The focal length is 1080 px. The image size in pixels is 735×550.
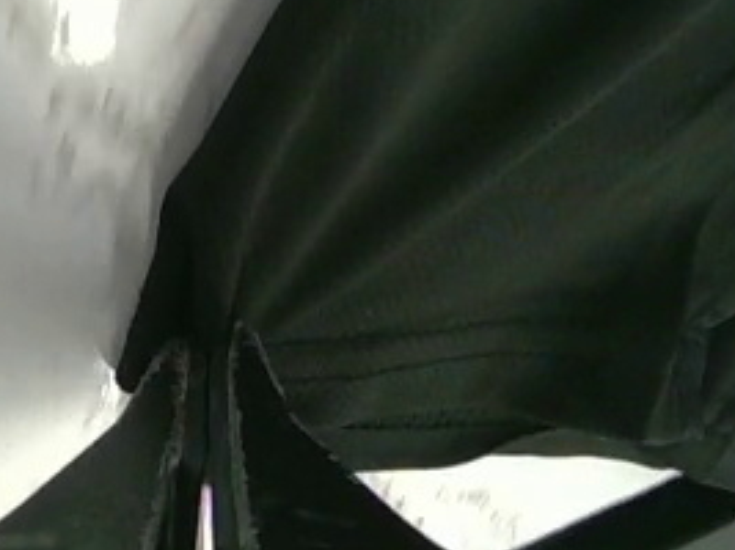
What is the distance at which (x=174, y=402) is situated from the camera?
115 mm

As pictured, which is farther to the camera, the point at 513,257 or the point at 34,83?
the point at 513,257

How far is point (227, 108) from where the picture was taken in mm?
129

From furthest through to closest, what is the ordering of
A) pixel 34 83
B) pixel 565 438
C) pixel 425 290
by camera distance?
pixel 565 438 > pixel 425 290 > pixel 34 83

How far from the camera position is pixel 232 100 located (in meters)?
0.13

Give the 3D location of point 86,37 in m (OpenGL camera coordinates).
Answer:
(-0.030, 0.026, -0.112)

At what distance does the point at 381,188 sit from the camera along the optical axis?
0.15 m

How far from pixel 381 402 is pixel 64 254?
71 mm

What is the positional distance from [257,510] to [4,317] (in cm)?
5.8

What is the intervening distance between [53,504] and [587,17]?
98 millimetres

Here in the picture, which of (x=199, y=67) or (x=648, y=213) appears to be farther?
(x=648, y=213)

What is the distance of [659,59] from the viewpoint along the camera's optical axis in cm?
16.3

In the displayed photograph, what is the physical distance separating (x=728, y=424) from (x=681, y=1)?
0.13m

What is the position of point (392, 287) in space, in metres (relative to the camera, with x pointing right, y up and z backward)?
(0.003, -0.002, -0.166)

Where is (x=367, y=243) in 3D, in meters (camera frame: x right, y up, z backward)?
(0.000, 0.005, -0.154)

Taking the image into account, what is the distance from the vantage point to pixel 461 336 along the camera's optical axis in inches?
7.29

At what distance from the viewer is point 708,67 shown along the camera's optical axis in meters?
0.17

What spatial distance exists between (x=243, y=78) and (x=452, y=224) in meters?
0.05

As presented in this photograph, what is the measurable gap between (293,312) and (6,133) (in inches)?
2.13

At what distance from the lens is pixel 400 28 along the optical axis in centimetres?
13.2

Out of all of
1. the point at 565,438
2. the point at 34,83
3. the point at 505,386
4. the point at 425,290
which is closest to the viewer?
the point at 34,83

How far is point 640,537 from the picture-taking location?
0.28 meters

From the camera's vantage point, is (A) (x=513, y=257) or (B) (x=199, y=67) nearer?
(B) (x=199, y=67)
